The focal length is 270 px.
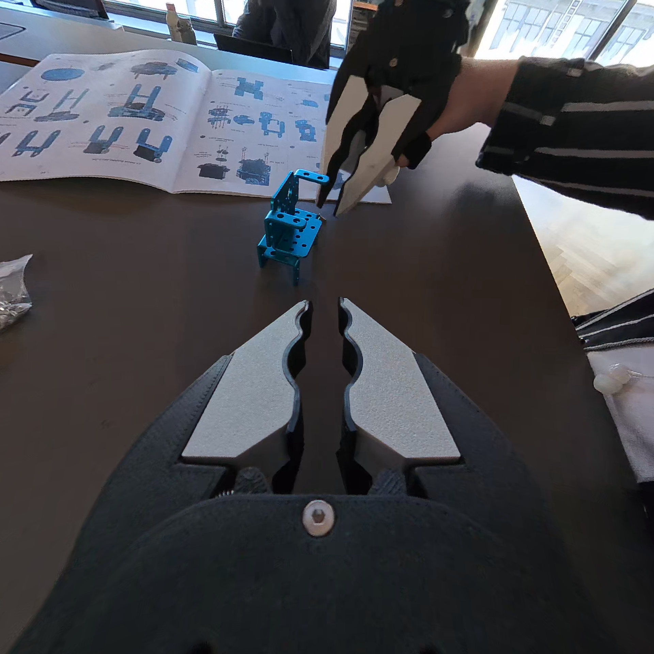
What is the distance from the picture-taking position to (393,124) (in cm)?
21.4

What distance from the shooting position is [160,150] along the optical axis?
0.878 ft

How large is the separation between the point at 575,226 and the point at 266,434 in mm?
2984

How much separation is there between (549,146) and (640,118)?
0.062 meters

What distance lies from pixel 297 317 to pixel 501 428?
0.491 ft

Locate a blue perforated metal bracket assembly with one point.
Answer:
(288,226)

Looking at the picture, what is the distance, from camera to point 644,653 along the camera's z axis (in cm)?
12.4

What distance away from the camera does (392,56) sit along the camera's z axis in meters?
0.208

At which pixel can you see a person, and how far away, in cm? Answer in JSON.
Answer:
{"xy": [283, 28], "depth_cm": 141.8}

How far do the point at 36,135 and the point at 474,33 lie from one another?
290.3cm

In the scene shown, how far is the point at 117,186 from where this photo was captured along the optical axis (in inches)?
9.69

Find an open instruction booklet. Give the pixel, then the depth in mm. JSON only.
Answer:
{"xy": [141, 117], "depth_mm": 285}

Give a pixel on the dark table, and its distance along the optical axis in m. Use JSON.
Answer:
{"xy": [141, 336], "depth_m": 0.175}

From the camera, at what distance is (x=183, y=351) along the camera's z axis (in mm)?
173

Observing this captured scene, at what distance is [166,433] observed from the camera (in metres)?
0.070

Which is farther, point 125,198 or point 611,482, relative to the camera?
point 125,198

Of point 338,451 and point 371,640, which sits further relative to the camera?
point 338,451

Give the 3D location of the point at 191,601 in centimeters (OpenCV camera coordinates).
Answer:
(-2.0, 4.1, 4.1)

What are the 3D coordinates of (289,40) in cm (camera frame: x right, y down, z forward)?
(-19.7, -150.1, 143.6)

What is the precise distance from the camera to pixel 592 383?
7.70 inches

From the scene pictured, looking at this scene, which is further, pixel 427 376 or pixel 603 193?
pixel 603 193
